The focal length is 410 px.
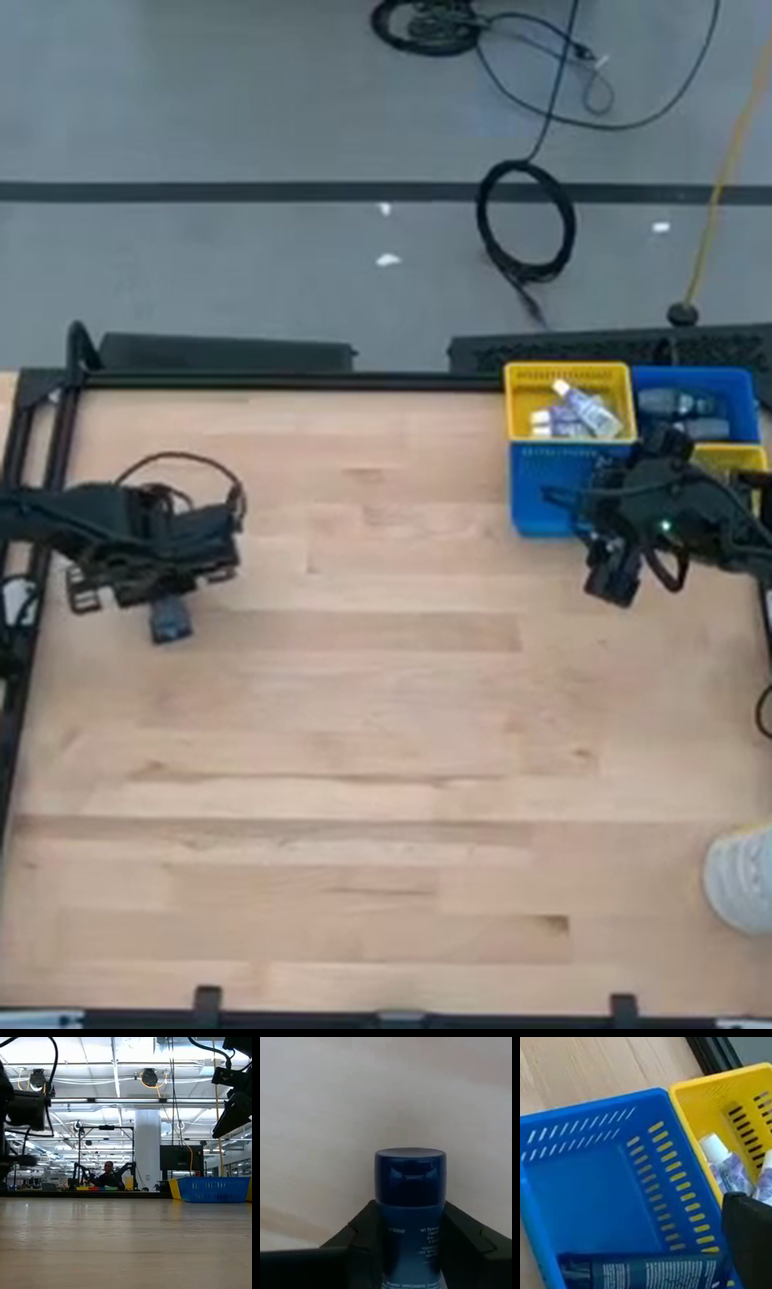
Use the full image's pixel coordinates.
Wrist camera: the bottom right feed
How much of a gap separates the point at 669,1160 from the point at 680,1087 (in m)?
0.05

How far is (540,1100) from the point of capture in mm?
275

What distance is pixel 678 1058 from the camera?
358 mm

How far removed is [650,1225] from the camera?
0.937 ft

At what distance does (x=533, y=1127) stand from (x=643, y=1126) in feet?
0.28

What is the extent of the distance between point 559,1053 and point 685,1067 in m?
0.12

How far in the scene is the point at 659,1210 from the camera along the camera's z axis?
0.28 meters

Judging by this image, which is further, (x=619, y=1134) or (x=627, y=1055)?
(x=627, y=1055)

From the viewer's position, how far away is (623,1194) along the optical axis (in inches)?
11.16

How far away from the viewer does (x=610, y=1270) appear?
8.83 inches

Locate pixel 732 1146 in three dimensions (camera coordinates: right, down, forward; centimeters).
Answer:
(6.9, -1.4, 35.1)

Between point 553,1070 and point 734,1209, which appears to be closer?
point 734,1209

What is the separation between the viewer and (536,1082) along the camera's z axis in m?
0.28

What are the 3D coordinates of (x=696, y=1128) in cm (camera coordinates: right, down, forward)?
(3.8, -2.7, 33.5)

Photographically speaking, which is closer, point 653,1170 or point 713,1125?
point 653,1170

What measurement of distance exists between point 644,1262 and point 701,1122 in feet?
0.48

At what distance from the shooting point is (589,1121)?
23.9cm

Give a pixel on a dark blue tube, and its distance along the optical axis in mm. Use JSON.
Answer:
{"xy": [646, 1280], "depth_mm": 229}

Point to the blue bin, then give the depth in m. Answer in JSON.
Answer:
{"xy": [600, 1202], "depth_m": 0.272}
